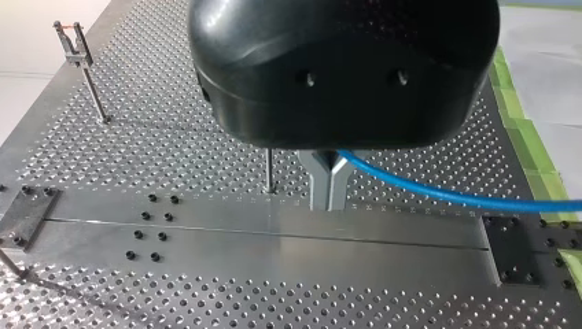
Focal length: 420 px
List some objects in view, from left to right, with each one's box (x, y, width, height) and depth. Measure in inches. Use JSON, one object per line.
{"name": "metal post", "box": [0, 249, 22, 28], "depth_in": 18.2}
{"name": "flat metal plate", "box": [0, 188, 59, 63], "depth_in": 21.1}
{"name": "metal post", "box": [82, 69, 28, 54], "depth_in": 26.6}
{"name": "metal post", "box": [265, 148, 10, 45], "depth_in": 23.1}

